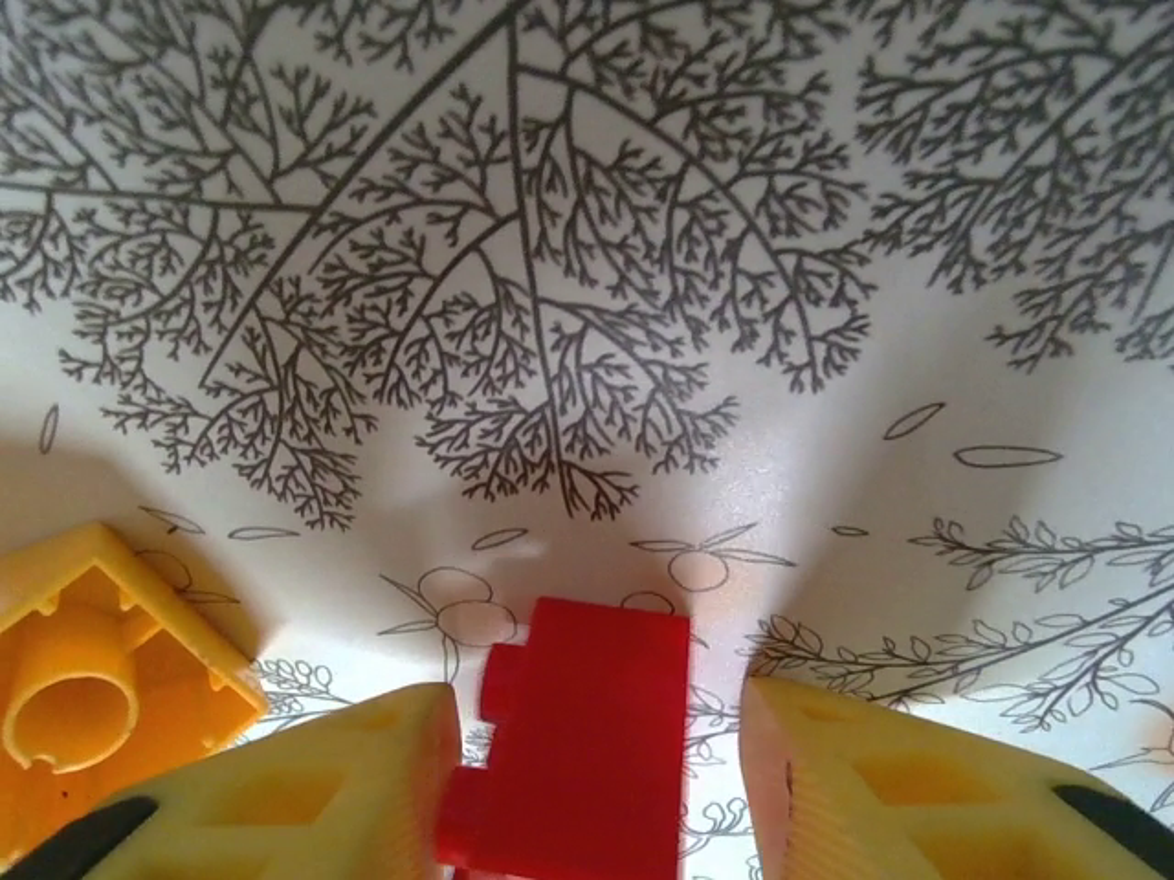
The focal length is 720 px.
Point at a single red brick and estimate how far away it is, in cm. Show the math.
Pixel: (578, 734)
Edge pixels: (492, 735), (686, 749)
Size in pixels = √((686 - 492)² + (749 - 735)²) = 195 px
Real size ≈ 2.0 cm
Depth = focal length × real size / size in pixels = 720 × 2.0 / 195 = 7.4 cm
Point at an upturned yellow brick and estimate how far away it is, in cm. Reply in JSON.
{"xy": [92, 688], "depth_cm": 9.0}
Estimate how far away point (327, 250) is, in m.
0.065
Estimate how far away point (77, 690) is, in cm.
8.9
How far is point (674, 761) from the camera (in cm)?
7.1
